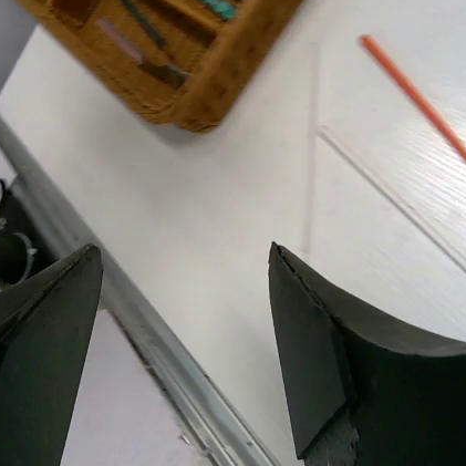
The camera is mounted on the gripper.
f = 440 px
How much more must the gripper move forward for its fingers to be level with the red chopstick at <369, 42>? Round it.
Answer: 0.25 meters
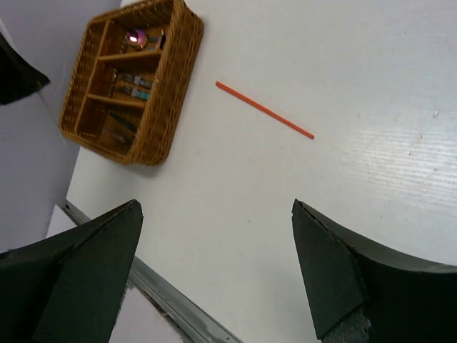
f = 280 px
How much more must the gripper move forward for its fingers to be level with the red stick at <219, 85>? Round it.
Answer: 0.29 meters
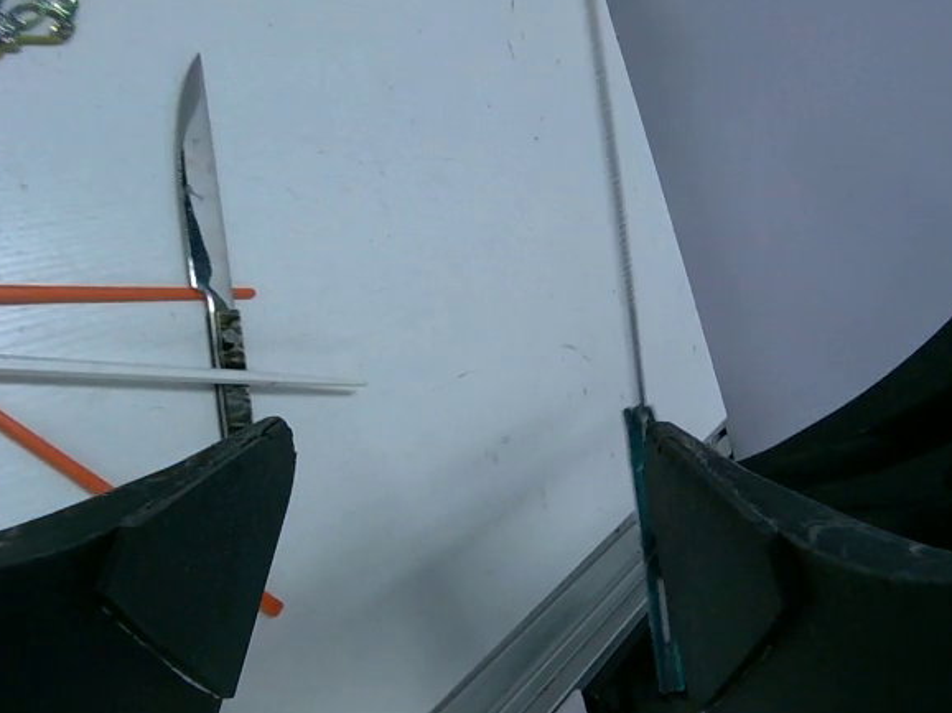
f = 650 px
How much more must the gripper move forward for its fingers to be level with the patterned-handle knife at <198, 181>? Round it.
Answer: 0.16 meters
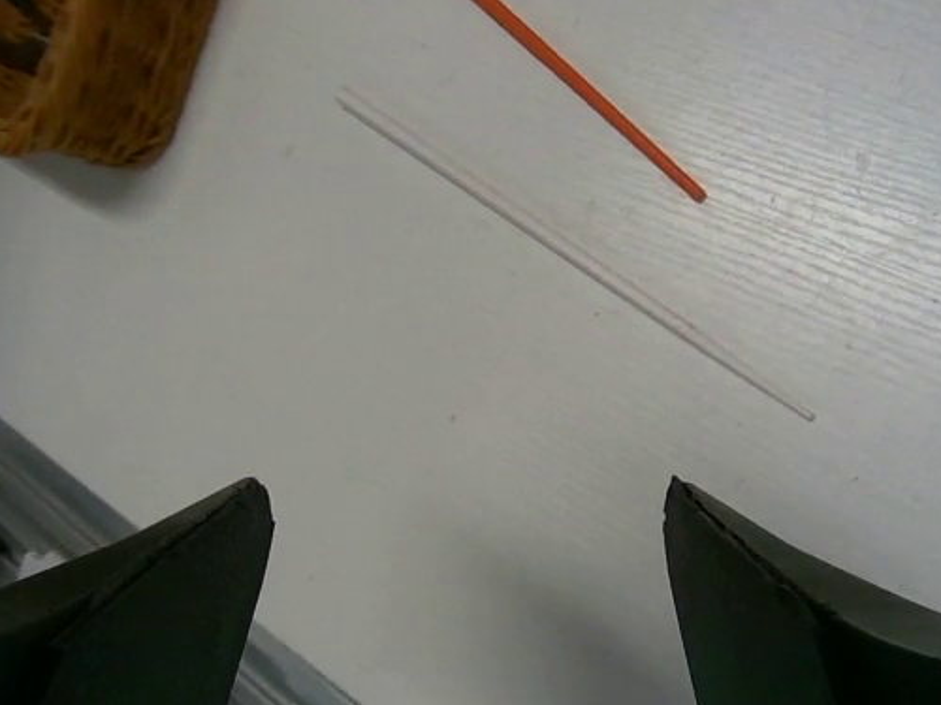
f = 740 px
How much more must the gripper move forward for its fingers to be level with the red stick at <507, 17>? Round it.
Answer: 0.22 meters
